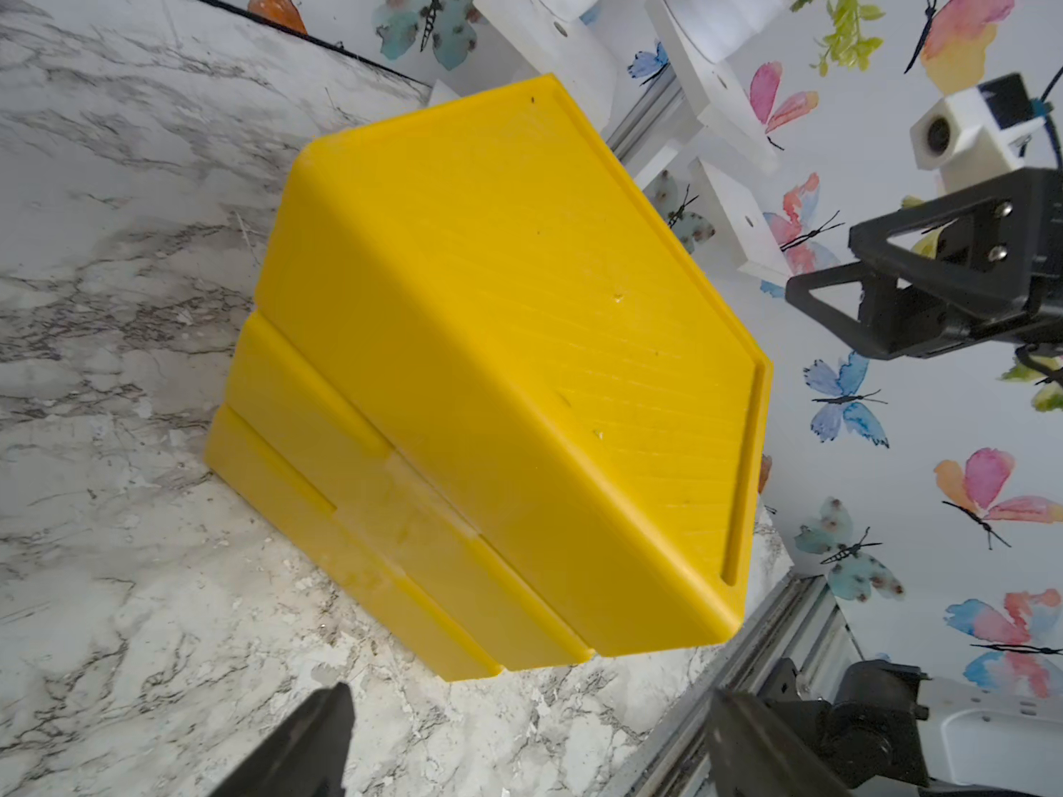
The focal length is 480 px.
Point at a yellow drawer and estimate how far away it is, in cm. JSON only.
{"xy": [246, 462], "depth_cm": 26.4}
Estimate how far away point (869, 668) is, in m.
0.45
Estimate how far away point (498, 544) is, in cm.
19.8
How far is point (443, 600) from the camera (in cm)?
25.7
